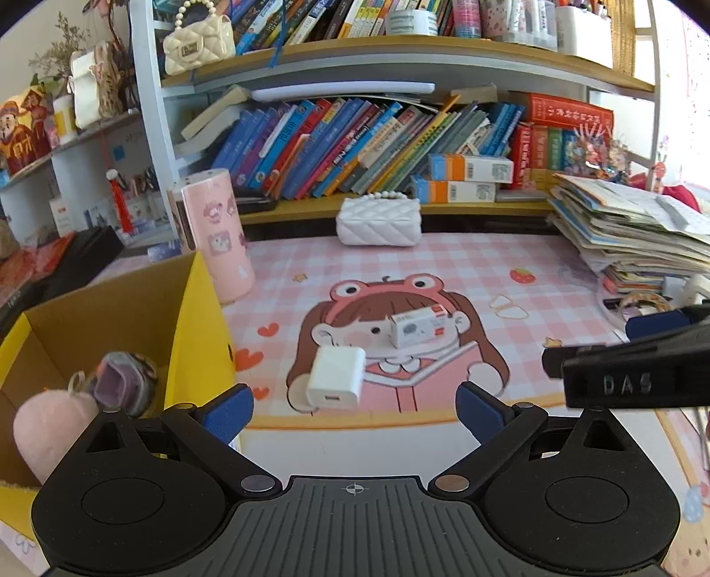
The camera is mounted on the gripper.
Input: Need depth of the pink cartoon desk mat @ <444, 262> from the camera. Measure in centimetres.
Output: I'd say 45 centimetres.
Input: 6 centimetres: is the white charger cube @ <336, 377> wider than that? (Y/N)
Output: N.
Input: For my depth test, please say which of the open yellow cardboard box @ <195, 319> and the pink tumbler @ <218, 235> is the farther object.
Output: My answer is the pink tumbler.
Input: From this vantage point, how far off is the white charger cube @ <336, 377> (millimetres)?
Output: Close to 260 millimetres.
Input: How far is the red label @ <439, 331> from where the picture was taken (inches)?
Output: The red label @ <439, 331> sits about 13 inches away.
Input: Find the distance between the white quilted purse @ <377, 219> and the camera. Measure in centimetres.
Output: About 45 centimetres from the camera.
